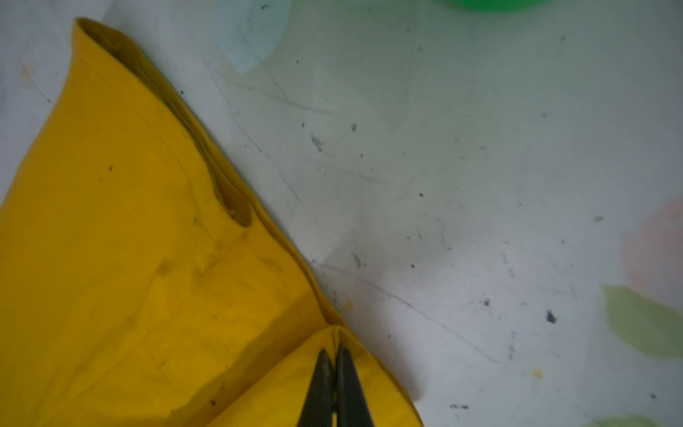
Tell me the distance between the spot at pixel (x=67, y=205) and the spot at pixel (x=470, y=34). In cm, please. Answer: That's roughly 21.9 cm.
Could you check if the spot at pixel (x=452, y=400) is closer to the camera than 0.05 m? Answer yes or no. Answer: No
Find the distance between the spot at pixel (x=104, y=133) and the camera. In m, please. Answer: The depth is 0.122 m.
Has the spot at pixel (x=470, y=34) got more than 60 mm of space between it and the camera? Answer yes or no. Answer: Yes
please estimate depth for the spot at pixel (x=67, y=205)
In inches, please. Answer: I'd say 5.5 in.
